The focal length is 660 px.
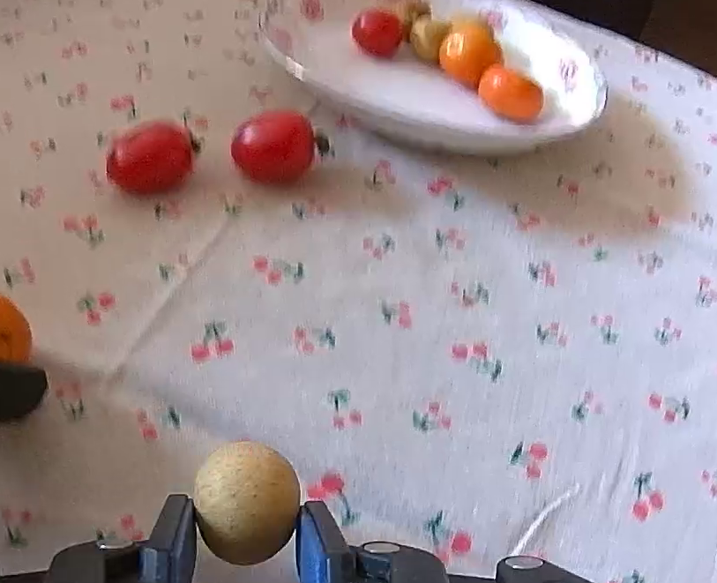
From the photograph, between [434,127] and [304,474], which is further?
[434,127]

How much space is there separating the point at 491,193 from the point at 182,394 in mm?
169

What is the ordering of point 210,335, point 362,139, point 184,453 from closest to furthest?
point 184,453 → point 210,335 → point 362,139

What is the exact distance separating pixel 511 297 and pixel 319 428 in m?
0.10

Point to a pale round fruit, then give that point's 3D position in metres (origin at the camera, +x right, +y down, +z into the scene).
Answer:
[245,503], at (-0.023, 0.044, 0.129)

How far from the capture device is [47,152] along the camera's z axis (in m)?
0.27

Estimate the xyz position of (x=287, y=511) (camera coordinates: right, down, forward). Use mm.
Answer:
(-14, 46, 132)

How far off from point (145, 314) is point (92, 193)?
73 mm

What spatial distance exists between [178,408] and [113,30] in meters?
0.26

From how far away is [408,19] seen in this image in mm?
360

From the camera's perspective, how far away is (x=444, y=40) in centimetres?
34.4

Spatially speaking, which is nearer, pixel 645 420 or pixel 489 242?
pixel 645 420

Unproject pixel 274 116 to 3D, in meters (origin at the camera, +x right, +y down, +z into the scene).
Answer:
(-0.033, -0.074, 0.269)

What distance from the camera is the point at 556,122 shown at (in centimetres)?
32.4

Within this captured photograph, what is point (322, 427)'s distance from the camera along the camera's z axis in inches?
8.08

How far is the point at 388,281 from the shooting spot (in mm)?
252

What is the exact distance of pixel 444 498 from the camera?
19.6cm

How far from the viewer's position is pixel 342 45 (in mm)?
359
